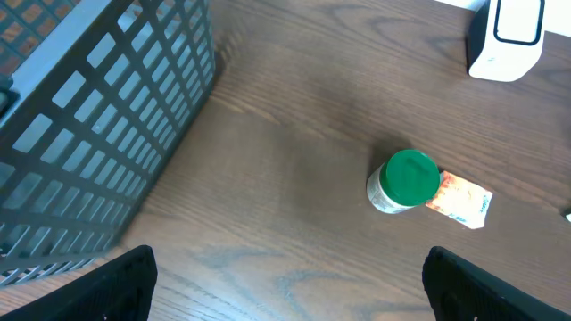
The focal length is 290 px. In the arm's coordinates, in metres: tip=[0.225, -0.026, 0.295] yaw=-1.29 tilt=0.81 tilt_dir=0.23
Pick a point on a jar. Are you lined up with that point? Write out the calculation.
Jar: at (403, 183)
Spot straight below the gripper: (271, 266)
Gap right in the picture ≈ 0.151 m
Gap up in the picture ≈ 0.093 m
Picture right, in the arm's axes = (cos(yaw), sin(yaw)) = (cos(-1.29), sin(-1.29)) = (0.277, -0.961)
Picture up, in the arm's axes = (-sin(yaw), cos(yaw)) = (0.961, 0.277)
Move = gap right · picture right + gap up · picture up = 0.151 · (0.277, -0.961) + 0.093 · (0.961, 0.277) = (0.131, -0.119) m
Goal = tip + move = (0.225, -0.026) + (0.131, -0.119) = (0.356, -0.145) m
Length of the move = √(0.131² + (-0.119)²) = 0.177 m
Lined up (within 0.02 m)? 0.177 ≥ 0.02, so no
